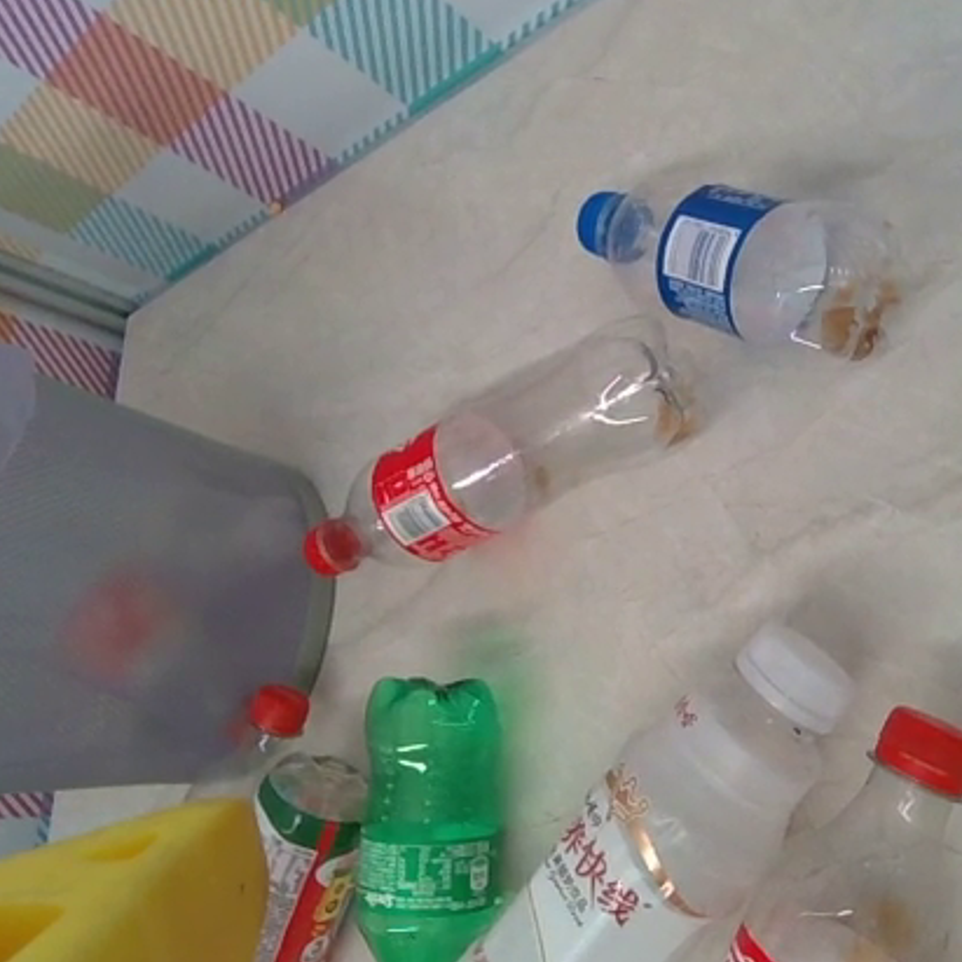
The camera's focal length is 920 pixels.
Question: If the camera had to face away from the blue-capped bottle at pixel (764, 270), which way would it rotate, right or left?
Answer: Left

Question: Which way, right or left, is the correct direction to pan the camera to centre the blue-capped bottle at pixel (764, 270)?
Answer: Right

